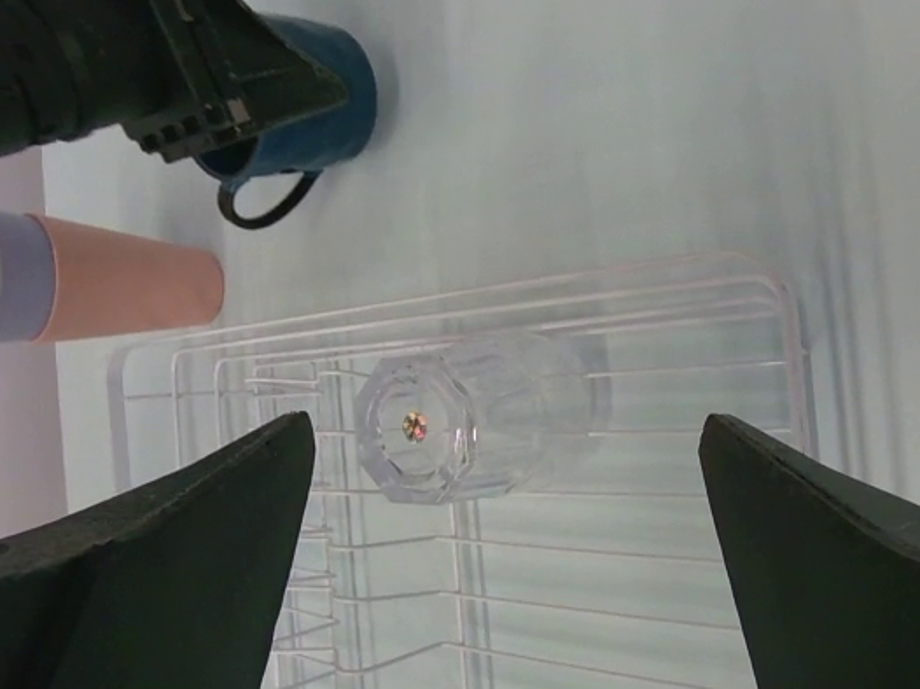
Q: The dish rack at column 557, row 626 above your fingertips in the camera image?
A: no
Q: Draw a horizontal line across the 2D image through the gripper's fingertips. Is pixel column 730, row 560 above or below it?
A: below
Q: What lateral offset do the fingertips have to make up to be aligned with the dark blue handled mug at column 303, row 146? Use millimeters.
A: left: 115 mm
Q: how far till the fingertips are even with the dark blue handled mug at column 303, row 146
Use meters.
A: roughly 0.248 m
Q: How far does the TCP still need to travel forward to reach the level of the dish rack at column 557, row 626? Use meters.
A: roughly 0.039 m
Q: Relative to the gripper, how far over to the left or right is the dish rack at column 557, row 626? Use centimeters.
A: right: 2.6 cm
